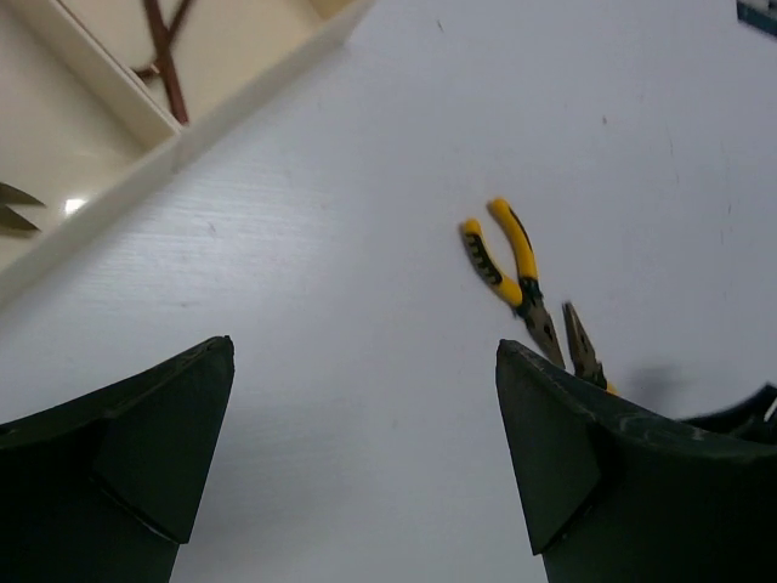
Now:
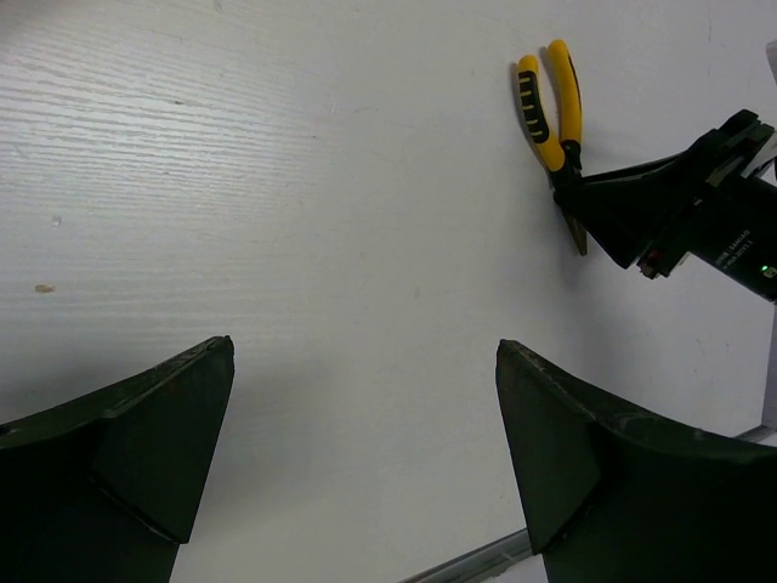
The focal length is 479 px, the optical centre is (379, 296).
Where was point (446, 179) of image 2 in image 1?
[409, 330]
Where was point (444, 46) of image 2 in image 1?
[397, 223]
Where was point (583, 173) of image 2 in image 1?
[544, 301]
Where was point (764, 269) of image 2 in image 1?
moved
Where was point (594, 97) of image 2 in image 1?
[549, 232]
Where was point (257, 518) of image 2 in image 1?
out of view
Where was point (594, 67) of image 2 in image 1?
[545, 207]
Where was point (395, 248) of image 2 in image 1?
[366, 396]
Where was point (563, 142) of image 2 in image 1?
[521, 278]
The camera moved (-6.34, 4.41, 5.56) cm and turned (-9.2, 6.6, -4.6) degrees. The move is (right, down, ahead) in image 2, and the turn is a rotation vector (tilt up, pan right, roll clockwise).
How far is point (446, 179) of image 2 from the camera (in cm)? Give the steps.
Match in image 1: (409, 330)
Lens distortion: small
Without the rotation = (409, 330) rotated by (9.2, -6.6, 4.6) degrees = (354, 253)
Shift in x = 354 - 446 = -92 px
Pixels from centre = 354 - 379 = -25 px
Depth = (focal length * move right - pixels from centre * move ahead) / shift = (479 * (-6.34) - (-25) * 5.56) / (-92) = (-3036.86 - (-139)) / (-92) = -2897.86 / (-92) = 31.5 cm
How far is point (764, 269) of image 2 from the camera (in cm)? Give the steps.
Match in image 1: it moved, so can't triangulate
Depth by eye ≈ 27.8 cm
